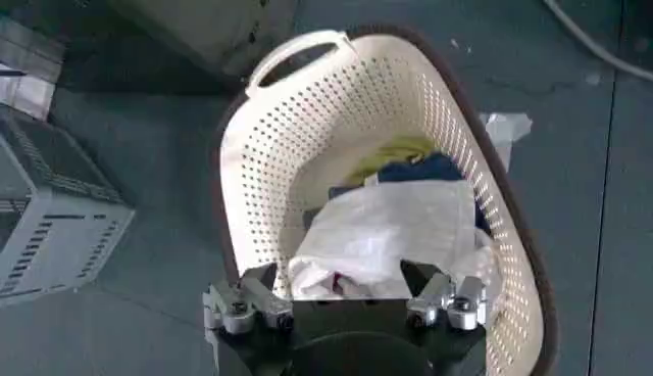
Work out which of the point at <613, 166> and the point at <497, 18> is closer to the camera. point at <613, 166>
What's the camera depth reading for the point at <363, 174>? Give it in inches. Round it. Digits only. 16
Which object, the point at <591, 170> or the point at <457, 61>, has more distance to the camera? point at <457, 61>
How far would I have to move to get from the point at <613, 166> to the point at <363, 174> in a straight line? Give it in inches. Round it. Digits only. 9
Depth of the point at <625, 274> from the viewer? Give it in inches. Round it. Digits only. 12
